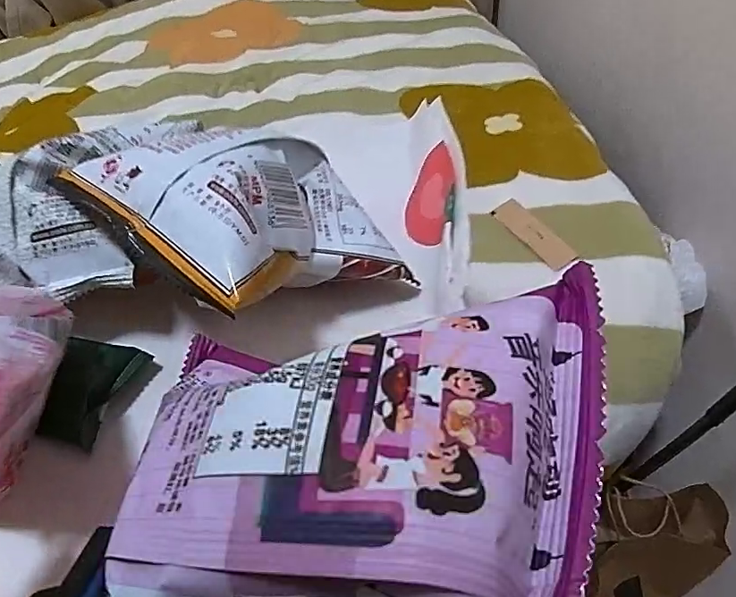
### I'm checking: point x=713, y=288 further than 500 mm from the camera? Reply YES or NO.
YES

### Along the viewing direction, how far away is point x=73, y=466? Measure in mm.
188

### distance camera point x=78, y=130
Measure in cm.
72.9

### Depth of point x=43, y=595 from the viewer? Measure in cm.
7.2

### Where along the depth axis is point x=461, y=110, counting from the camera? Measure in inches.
29.2

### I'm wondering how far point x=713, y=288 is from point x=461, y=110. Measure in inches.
16.9

